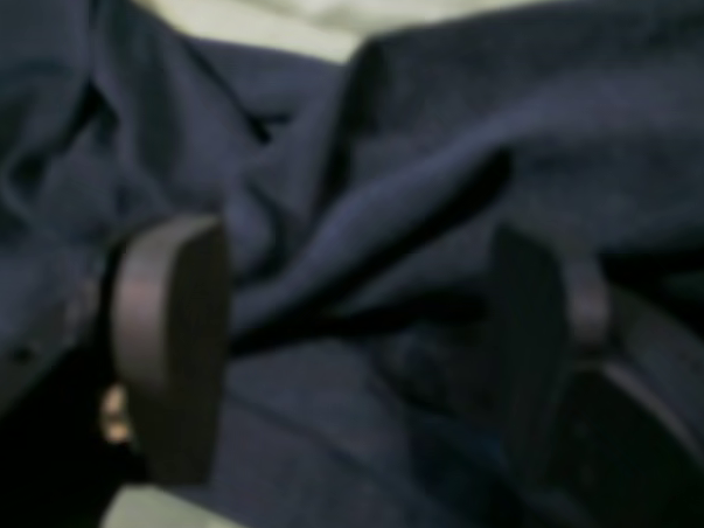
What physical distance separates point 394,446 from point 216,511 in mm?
55

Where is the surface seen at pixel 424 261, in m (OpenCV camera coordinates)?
(0.017, 0.000, 0.148)

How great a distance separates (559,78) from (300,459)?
0.106m

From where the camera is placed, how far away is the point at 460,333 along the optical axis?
147 mm

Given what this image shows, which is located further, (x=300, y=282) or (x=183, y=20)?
(x=183, y=20)

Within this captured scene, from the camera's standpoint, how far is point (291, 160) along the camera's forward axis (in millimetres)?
159

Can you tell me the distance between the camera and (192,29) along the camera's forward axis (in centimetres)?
20.8

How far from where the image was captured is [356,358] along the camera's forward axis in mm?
152

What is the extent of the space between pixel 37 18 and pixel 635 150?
176mm

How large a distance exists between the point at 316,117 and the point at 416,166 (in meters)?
0.029

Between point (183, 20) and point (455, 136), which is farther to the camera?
point (183, 20)

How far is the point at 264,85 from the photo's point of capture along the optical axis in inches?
6.80

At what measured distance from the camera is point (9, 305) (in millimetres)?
180

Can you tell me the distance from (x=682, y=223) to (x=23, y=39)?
19.0 cm

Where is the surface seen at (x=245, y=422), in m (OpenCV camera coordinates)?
(-0.026, 0.039, 0.157)

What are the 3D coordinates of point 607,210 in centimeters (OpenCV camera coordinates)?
(5.4, -1.1, 13.6)

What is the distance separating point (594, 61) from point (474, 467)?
94 mm

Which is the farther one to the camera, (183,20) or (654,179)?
(183,20)

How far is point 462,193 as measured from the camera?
14.5cm

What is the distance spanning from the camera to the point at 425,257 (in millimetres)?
148

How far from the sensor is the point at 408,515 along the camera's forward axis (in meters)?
0.140
